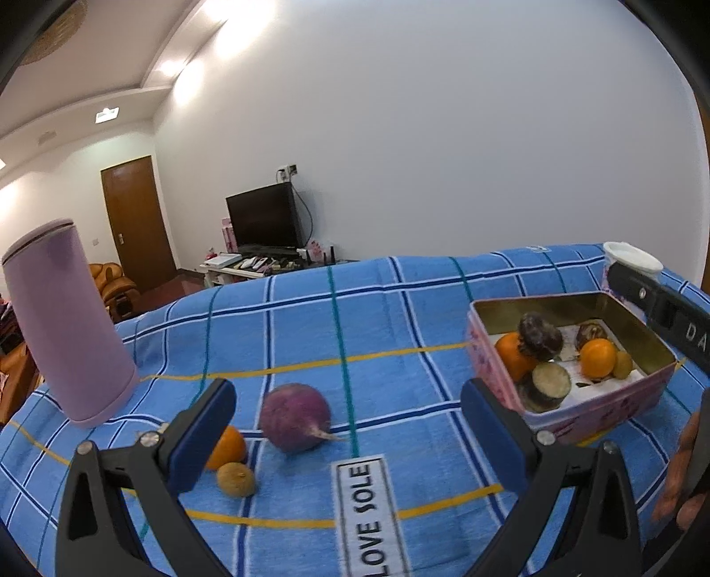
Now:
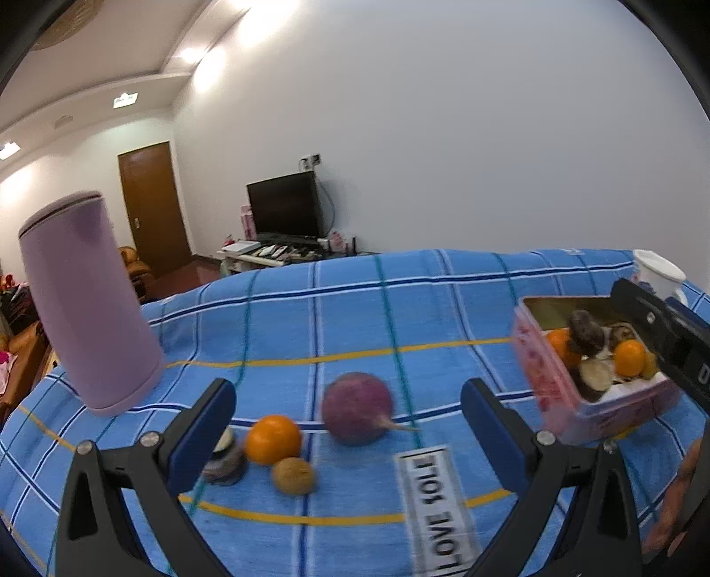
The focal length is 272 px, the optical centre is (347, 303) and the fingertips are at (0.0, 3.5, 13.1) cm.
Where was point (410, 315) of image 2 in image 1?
[359, 325]
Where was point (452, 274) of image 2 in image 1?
[404, 281]
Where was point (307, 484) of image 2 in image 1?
[245, 488]
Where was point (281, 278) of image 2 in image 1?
[239, 293]
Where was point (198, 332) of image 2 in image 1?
[166, 348]
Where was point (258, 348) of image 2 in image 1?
[217, 361]
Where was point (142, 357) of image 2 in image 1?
[117, 372]
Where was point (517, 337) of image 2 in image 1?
[470, 343]
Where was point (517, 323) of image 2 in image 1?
[469, 328]
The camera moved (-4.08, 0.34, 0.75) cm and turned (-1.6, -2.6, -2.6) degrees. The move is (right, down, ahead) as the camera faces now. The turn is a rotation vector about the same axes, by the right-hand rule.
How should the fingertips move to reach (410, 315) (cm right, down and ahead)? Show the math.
Match in image 1: (359, 325)
Lens distortion: small
Without the rotation = (359, 325) rotated by (1.6, 2.6, 2.6) degrees = (371, 318)
Parallax in x = 371 - 410 = -39 px
Pixels from centre = 371 - 347 = 24 px
Depth = (focal length * move right - pixels from centre * move ahead) / parallax = (272 * (-4.08) - 24 * 0.75) / (-39) = (-1109.76 - 18) / (-39) = -1127.76 / (-39) = 28.9 cm
Right of the camera = (x - centre x) * depth / focal length = (410 - 347) * 28.9 / 272 = 6.7 cm
Down from the camera = (y - centre y) * depth / focal length = (315 - 303) * 28.9 / 272 = 1.3 cm
Offset = (right, down, depth) - fingertips = (6.7, 1.3, 28.9) - (0.0, 3.5, 13.1) = (6.7, -2.2, 15.8) cm
Between the fingers? no
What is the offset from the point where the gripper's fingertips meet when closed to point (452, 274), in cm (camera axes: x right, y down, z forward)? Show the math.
Match in image 1: (404, 281)
Lens distortion: too large to triangulate
Estimated depth ~ 30.0 cm
Right of the camera ~ 12.3 cm
Down from the camera ~ -3.5 cm
Offset = (right, down, depth) - fingertips = (12.3, -3.5, 30.0) - (0.0, 3.5, 13.1) = (12.3, -7.0, 16.9) cm
Between the fingers? no
